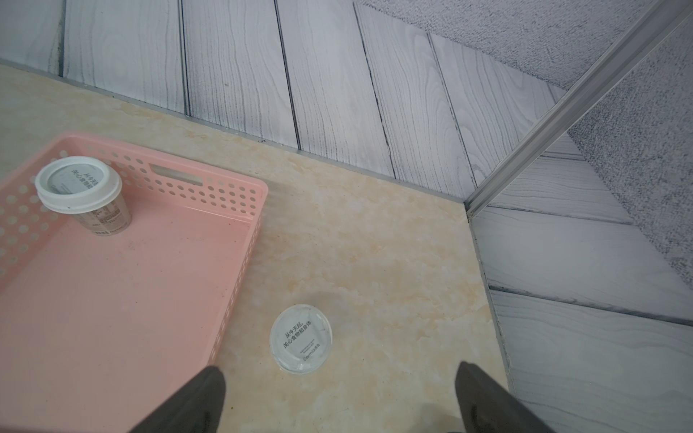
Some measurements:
**Distance of pixel 557,299 from the lens?
[A] 27.2 in
[B] 9.4 in
[C] 16.0 in**
[C] 16.0 in

**Please compare pixel 277,378 and pixel 549,232 and say which is nearer to the camera.
[A] pixel 549,232
[B] pixel 277,378**
[B] pixel 277,378

**camera to pixel 126,112 distance pls
[A] 17.7 in
[B] 11.0 in**
[A] 17.7 in

**Say how much deeper pixel 358,231 sits than pixel 451,353.
[A] 3.2 in
[B] 5.0 in**
[A] 3.2 in

**How far is pixel 487,340 from where the picture was taken?
[A] 34.1 in
[B] 15.8 in**
[B] 15.8 in

**Any idea how far pixel 451,353 is from pixel 126,112?
[A] 11.9 in
[B] 18.0 in
[C] 27.0 in**
[C] 27.0 in

